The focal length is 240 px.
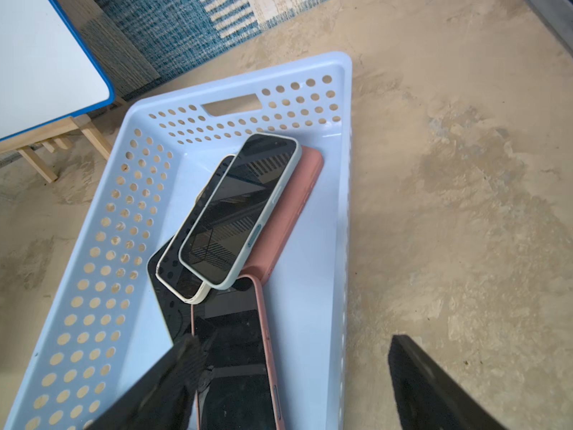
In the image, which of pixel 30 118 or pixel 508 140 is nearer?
pixel 508 140

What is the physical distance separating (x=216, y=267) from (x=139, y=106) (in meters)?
0.199

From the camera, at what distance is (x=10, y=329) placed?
14.50 inches

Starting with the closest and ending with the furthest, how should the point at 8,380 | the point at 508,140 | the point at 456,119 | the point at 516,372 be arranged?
the point at 516,372
the point at 508,140
the point at 456,119
the point at 8,380

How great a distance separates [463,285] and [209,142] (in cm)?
30.8

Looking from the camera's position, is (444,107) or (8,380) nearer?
(444,107)

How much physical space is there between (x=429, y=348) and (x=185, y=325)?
222mm

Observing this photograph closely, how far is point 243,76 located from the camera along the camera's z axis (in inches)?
9.19

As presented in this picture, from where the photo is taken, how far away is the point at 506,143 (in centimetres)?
20.4

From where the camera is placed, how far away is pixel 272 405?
19.1 centimetres

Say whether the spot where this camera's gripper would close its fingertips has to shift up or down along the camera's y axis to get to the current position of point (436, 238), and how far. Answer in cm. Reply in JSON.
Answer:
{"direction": "up", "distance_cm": 3.1}

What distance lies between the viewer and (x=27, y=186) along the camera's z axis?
506 mm

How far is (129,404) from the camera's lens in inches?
2.58

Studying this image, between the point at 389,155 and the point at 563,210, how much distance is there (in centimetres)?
13.5

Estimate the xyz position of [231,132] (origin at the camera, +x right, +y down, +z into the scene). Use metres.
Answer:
(-0.067, -0.094, 0.298)

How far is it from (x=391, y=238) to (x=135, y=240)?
0.280m

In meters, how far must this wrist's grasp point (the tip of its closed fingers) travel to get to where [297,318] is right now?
0.131

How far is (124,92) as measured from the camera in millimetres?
499

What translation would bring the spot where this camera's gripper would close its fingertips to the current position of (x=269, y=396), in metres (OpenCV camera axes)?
(-0.017, 0.086, 0.099)

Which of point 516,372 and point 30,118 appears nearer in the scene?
point 516,372

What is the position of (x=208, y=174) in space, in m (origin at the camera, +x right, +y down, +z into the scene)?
(-0.103, -0.050, 0.323)

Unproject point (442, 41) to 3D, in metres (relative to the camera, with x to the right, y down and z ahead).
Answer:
(0.176, -0.183, 0.264)

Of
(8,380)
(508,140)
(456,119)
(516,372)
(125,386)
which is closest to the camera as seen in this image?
(516,372)

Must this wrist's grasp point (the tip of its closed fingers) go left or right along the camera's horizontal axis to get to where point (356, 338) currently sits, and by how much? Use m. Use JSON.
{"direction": "right", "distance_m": 0.054}

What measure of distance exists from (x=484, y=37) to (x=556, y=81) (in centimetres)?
8.2

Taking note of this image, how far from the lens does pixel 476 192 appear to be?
20.1 cm

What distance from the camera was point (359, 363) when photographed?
193 millimetres
